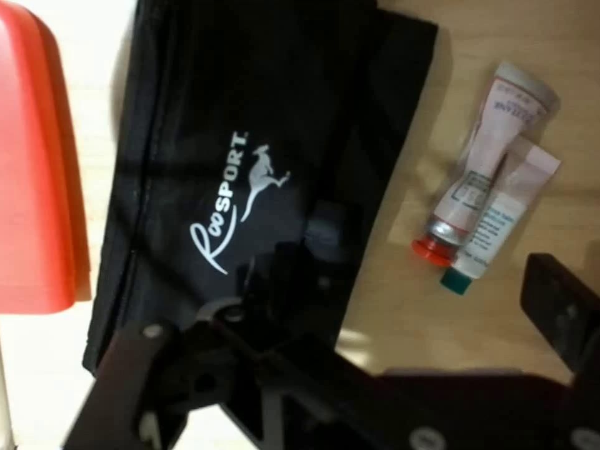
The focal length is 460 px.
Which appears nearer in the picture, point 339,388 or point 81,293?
point 339,388

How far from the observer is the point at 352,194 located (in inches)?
7.26

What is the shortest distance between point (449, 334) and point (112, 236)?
155 mm

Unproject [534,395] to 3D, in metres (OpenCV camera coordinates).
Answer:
(0.046, 0.034, 0.089)

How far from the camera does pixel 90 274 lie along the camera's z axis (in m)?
0.20

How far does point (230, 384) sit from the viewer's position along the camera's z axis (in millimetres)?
117

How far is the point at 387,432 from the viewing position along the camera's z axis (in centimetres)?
7.0

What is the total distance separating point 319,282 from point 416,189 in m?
0.06

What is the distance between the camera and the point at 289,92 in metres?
0.16

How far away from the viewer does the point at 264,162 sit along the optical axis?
173 mm

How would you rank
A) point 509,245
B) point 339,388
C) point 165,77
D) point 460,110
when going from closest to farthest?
point 339,388, point 165,77, point 460,110, point 509,245

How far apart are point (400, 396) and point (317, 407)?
15mm

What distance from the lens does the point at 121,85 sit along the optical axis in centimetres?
17.4

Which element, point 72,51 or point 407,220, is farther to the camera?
point 407,220

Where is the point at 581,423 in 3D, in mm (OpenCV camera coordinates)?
(44, 31, 71)

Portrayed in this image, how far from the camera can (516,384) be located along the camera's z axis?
0.09 meters

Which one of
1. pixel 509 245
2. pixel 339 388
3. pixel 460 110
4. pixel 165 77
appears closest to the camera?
pixel 339 388

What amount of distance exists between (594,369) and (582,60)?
0.14 metres

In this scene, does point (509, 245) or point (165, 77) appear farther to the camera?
point (509, 245)

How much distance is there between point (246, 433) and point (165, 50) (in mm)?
120

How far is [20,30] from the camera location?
0.513ft

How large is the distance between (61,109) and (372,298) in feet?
0.49

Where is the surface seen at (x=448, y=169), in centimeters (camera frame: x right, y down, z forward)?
(6.2, -2.3, 18.8)
